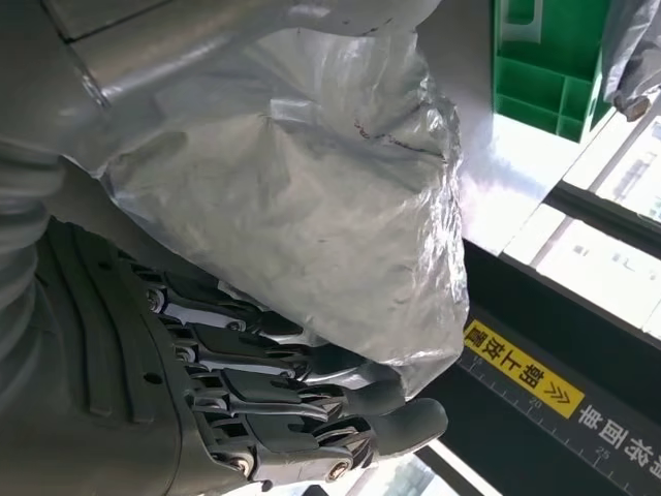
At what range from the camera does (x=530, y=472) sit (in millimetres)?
267

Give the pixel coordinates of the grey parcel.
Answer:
(302, 196)

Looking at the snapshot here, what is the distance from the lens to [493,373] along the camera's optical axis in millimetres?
303

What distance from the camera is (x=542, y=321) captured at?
311 mm

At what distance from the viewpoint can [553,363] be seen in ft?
0.966

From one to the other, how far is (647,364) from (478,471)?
0.421 ft

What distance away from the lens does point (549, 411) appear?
0.280m

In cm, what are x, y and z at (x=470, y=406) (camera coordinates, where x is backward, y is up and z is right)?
(-29.8, -10.8, 9.5)

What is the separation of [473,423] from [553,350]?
0.074 metres

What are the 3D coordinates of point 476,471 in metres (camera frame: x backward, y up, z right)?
(-0.278, -0.143, 0.094)

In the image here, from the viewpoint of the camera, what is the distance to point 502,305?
32.5 cm

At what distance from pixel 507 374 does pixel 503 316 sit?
0.140 feet

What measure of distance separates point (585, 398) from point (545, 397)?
2.3 centimetres

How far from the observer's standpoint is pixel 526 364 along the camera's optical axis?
30.0 centimetres

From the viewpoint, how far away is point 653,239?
2.182 meters
